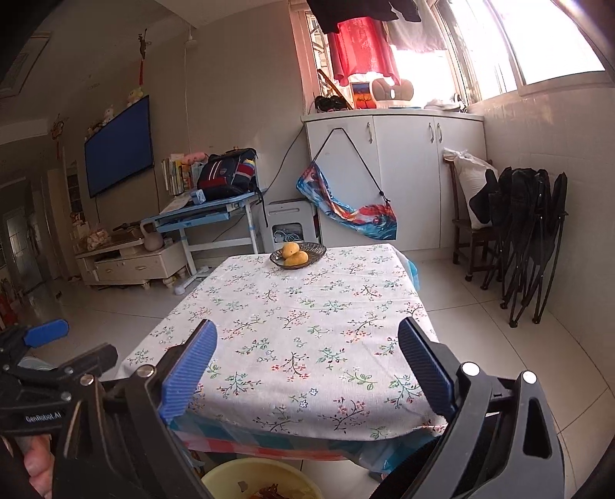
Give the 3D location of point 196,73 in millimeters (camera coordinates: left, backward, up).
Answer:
(889, -1309, 1482)

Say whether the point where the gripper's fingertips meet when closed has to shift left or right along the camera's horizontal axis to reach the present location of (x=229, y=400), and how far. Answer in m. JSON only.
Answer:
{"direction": "left", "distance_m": 0.095}

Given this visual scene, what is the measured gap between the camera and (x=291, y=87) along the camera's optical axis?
4.418 feet

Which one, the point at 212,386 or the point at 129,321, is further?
the point at 129,321

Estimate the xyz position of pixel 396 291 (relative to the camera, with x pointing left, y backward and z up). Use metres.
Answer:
(-0.163, -0.410, -0.062)

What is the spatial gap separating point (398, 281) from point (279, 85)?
5.264 ft

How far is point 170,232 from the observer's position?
1723 mm

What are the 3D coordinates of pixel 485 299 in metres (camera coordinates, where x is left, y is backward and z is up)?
(-0.922, -0.958, -0.216)

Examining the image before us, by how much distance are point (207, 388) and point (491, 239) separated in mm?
1398

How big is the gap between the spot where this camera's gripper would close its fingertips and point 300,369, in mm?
179

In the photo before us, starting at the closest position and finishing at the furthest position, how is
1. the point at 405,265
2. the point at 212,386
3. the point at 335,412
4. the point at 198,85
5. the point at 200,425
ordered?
the point at 335,412
the point at 212,386
the point at 200,425
the point at 405,265
the point at 198,85

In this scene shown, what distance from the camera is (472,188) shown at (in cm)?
104.4

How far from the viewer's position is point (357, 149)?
4.129 feet

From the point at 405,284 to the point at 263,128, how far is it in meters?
1.512

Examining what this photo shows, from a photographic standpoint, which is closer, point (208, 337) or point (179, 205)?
point (208, 337)

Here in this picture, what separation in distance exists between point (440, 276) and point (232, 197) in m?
1.293

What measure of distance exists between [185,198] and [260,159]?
0.596 metres

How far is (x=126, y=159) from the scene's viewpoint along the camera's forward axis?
1581 millimetres

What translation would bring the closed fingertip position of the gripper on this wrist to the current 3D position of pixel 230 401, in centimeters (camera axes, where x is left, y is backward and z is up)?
(9.4, -10.5, -13.6)

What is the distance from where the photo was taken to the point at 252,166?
128.7cm

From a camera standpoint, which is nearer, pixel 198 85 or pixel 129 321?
pixel 129 321

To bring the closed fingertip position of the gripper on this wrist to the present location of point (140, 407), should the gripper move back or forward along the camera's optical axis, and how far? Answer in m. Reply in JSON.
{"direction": "back", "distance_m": 0.082}

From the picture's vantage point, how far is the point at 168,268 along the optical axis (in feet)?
5.205

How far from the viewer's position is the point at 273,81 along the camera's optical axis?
1333mm

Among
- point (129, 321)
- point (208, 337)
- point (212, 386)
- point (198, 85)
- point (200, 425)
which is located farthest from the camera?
point (198, 85)

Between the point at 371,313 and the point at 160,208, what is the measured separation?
2.072m

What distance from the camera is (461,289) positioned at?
109.3cm
